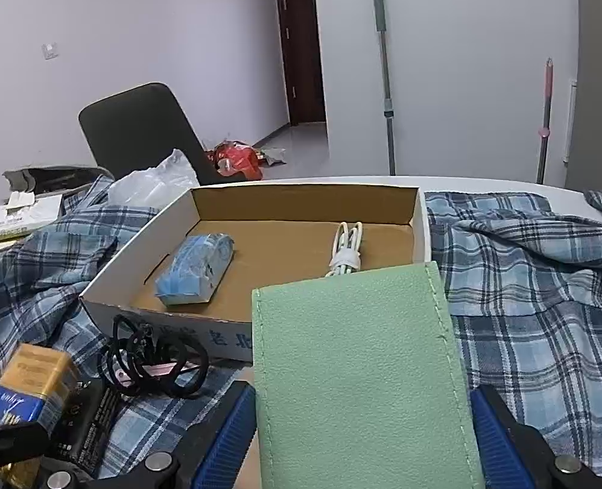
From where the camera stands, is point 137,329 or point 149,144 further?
point 149,144

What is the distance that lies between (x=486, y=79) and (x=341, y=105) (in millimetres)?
542

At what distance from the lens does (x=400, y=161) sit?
4.461ft

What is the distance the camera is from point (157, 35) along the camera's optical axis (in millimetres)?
2034

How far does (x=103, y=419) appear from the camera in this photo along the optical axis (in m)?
0.18

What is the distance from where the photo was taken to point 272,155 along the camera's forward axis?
3213 millimetres

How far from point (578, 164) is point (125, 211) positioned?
1313mm

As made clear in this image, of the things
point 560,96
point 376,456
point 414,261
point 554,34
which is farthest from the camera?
point 560,96

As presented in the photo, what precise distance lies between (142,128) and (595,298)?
103.8 centimetres

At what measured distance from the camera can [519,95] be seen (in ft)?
3.53

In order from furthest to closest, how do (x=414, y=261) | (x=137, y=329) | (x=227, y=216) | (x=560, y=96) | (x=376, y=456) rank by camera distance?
(x=560, y=96) > (x=227, y=216) > (x=414, y=261) > (x=137, y=329) > (x=376, y=456)

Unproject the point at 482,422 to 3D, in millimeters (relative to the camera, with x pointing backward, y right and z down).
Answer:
(-88, 51, 50)

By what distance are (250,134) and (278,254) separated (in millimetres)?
3300

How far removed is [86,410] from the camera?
0.584 ft

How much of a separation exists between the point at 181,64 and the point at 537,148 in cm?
229.4

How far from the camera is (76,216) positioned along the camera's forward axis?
1.144ft

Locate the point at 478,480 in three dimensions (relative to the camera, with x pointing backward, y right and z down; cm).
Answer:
(-8.1, 4.9, 6.7)

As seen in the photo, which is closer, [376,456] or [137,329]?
[376,456]

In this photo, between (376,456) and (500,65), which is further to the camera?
(500,65)

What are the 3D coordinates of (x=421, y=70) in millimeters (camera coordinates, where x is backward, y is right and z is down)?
(-1170, 400, -633)

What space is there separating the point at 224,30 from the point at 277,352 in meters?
3.29

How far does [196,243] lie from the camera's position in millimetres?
297

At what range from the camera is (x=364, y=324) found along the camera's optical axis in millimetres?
119
